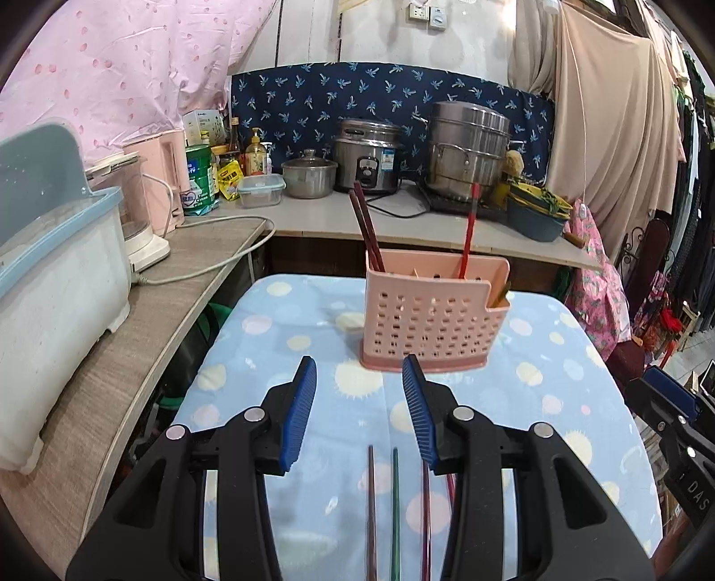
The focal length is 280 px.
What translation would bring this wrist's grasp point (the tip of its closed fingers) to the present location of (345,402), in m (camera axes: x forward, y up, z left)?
(0.180, -0.101, 0.015)

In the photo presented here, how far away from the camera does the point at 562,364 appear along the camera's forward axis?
0.356 meters

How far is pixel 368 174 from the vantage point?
84.2 cm

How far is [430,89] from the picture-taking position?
878 millimetres

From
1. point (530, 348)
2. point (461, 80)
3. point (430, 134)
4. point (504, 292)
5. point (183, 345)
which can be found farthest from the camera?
point (461, 80)

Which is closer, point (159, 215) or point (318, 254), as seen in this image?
point (159, 215)

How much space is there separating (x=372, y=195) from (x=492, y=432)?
916 mm

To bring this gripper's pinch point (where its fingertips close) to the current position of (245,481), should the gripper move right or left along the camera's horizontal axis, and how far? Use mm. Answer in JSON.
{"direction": "left", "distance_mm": 27}

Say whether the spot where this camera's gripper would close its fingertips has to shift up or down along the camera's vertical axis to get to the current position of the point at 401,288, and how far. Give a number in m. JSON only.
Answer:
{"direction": "up", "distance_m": 0.037}

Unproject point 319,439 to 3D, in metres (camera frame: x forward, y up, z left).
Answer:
(0.267, -0.165, 0.043)

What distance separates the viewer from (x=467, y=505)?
4.3cm

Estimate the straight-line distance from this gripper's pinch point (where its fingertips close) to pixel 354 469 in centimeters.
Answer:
18.6

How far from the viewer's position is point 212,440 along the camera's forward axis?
6.7 cm

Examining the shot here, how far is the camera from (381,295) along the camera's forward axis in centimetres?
29.8

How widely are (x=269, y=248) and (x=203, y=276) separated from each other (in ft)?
1.323

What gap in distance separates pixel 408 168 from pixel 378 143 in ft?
1.174

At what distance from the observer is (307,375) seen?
4.16 inches

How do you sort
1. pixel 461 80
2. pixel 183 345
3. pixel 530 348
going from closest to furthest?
pixel 530 348 → pixel 183 345 → pixel 461 80

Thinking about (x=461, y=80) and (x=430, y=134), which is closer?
(x=430, y=134)

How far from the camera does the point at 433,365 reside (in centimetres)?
35.0

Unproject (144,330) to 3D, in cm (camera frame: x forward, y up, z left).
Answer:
(28.7, -5.6, 29.1)

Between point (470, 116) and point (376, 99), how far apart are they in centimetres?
45.4

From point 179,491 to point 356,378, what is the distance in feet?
1.016

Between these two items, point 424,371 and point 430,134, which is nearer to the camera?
point 424,371

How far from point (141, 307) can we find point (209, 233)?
0.266m

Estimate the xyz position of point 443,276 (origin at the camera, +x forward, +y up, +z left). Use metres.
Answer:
(0.346, 0.017, -0.111)

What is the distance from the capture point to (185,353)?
0.494 metres
